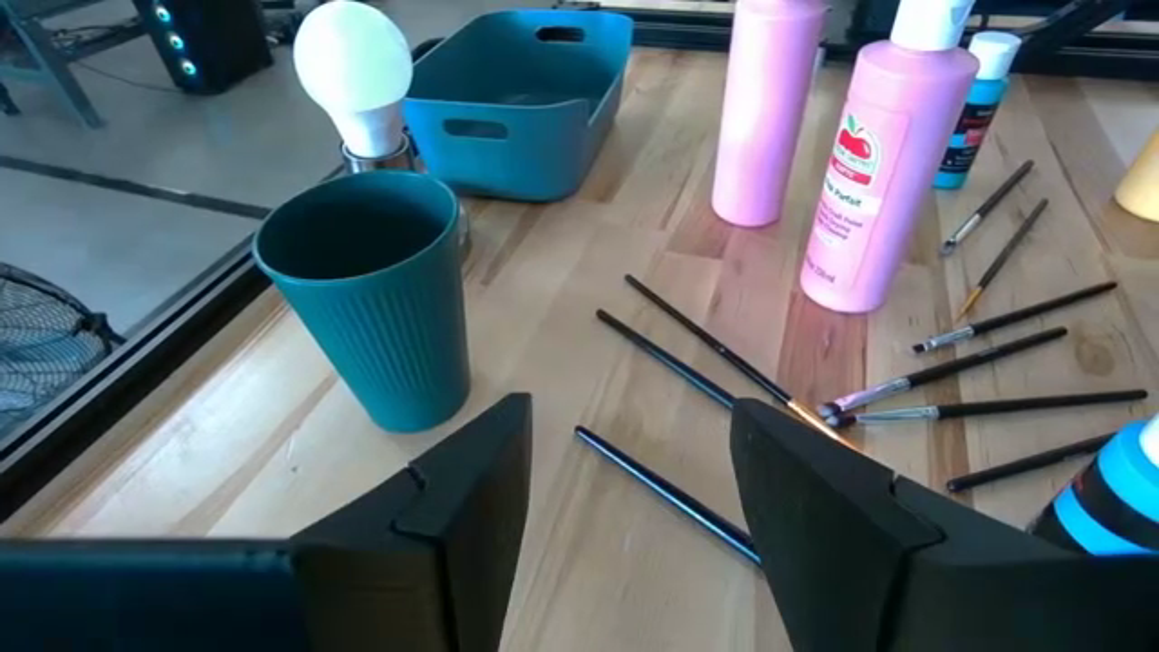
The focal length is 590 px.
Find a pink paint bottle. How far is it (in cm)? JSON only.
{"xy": [915, 71], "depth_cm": 24.4}
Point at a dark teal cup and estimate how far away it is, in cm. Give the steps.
Pixel: (355, 245)
Edges: (323, 184), (467, 382)
Size in the image = sqrt((467 - 323)**2 + (382 - 184)**2) = 245 px
Actual size ~ 11.1 cm
Depth = focal length * actual size / size in the image = 590 * 11.1 / 245 = 26.7 cm
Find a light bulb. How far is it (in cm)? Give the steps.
Pixel: (352, 53)
Edges: (320, 105), (406, 42)
Size in the image = sqrt((406 - 320)**2 + (105 - 42)**2) = 107 px
Actual size ~ 5.7 cm
Depth = focal length * actual size / size in the image = 590 * 5.7 / 107 = 31.4 cm
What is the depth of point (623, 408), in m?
0.293
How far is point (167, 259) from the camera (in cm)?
196.2
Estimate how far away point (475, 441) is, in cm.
8.4
